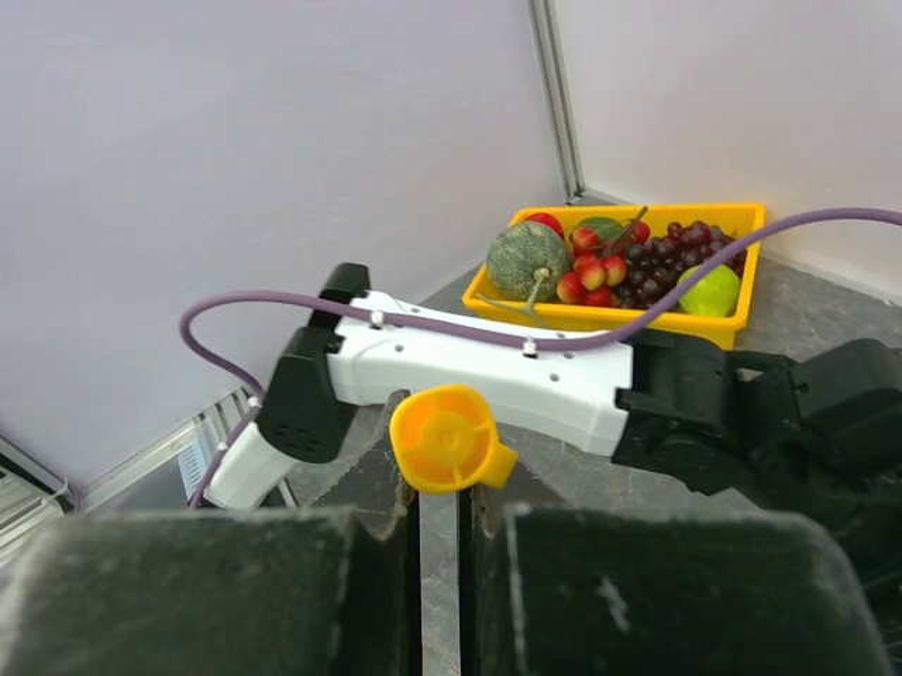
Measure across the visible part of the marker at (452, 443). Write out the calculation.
Real size ~ 1.7 cm
Edge pixels: (446, 385), (457, 490)
Size in pixels = sqrt((457 - 446)**2 + (490 - 385)**2) = 106 px
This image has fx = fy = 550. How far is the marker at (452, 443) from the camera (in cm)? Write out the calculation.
Depth = focal length * real size / size in pixels = 550 * 1.7 / 106 = 8.8 cm
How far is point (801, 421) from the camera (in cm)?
29.3
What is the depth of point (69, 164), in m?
0.66
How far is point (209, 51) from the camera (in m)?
0.69
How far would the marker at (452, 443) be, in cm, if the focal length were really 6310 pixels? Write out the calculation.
Depth = focal length * real size / size in pixels = 6310 * 1.7 / 106 = 101.2 cm
